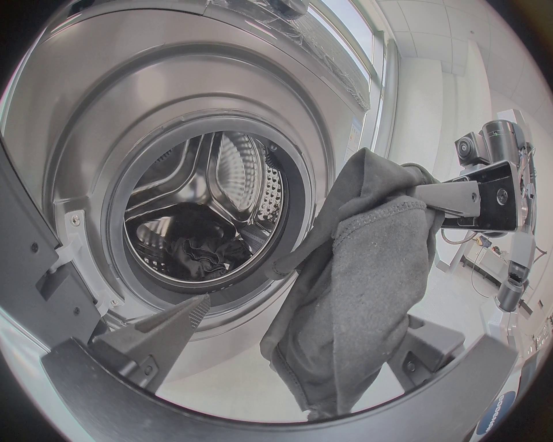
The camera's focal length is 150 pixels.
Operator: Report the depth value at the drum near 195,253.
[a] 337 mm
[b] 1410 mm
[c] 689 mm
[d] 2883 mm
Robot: [a] 337 mm
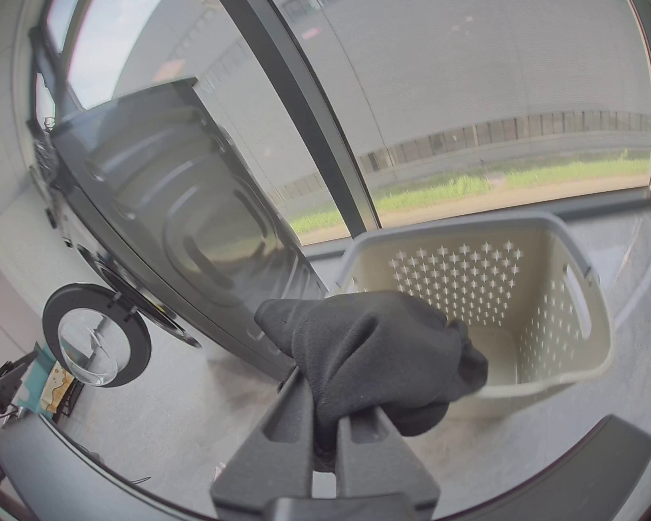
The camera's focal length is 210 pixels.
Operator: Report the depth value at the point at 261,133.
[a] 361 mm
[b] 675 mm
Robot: [b] 675 mm
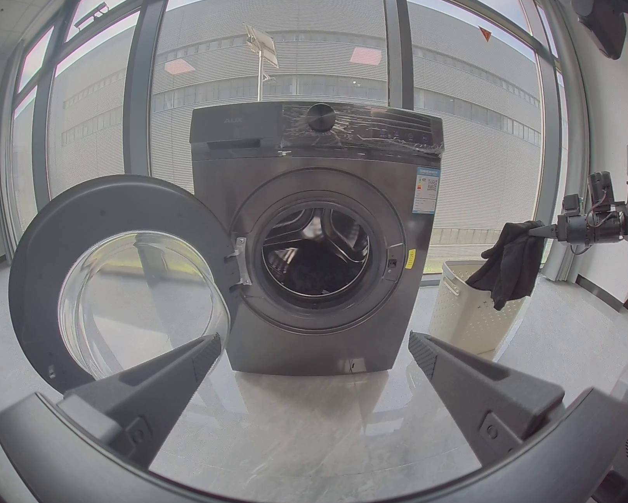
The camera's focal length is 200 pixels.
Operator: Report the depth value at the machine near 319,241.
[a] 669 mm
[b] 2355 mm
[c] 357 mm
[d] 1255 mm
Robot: [a] 669 mm
